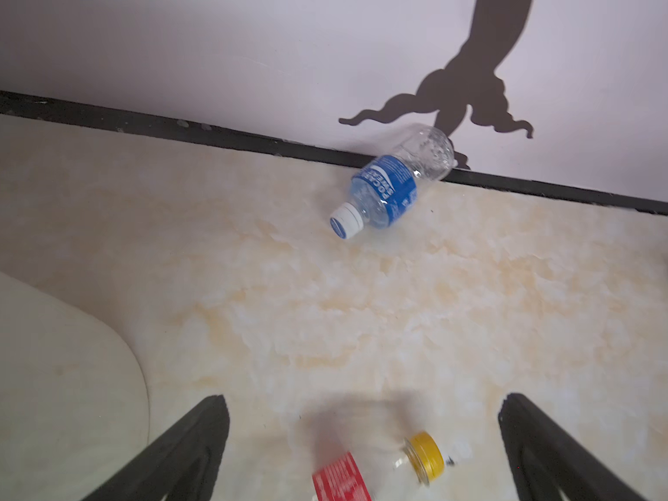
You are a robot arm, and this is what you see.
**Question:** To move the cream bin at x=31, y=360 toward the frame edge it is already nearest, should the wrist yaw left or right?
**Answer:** right

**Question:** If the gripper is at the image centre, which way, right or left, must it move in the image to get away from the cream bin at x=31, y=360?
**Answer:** right

